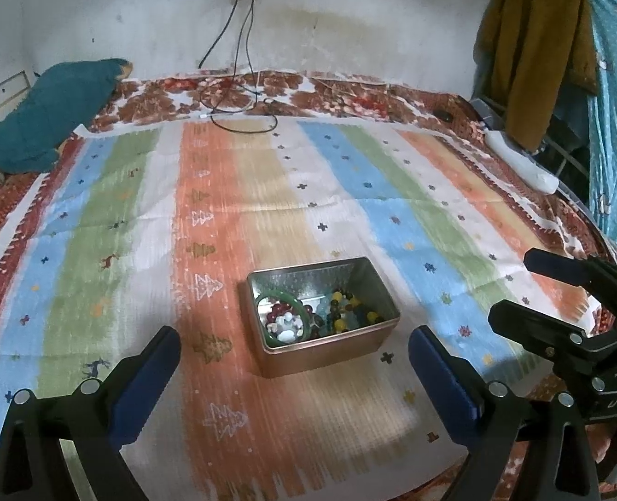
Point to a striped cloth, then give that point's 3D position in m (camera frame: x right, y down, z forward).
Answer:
[243,205], at (-0.106, -0.074, 0.454)

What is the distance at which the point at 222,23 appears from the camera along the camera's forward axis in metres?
0.746

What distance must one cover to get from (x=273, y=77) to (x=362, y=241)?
806 mm

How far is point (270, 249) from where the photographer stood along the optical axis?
0.397 metres

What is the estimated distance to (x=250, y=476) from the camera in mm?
185

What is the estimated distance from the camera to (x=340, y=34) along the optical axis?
876 mm

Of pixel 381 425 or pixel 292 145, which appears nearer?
pixel 381 425

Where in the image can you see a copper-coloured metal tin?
(354, 349)

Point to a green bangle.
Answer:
(264, 302)

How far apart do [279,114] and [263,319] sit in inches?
27.00

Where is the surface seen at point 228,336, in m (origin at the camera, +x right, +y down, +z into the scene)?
(-0.085, 0.092, 0.287)

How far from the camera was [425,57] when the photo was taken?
100.2 cm

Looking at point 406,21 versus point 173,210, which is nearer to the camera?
point 173,210

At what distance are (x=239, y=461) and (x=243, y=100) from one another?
917 mm

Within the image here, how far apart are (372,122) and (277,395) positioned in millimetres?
874

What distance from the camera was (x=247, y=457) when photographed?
199 millimetres

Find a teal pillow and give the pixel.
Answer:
(45, 118)

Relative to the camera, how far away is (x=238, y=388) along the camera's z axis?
0.815 feet

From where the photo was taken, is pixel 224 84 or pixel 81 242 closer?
pixel 81 242

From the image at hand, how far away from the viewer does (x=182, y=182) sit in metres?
0.471

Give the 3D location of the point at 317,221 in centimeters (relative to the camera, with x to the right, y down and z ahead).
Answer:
(1.5, -4.8, 45.7)
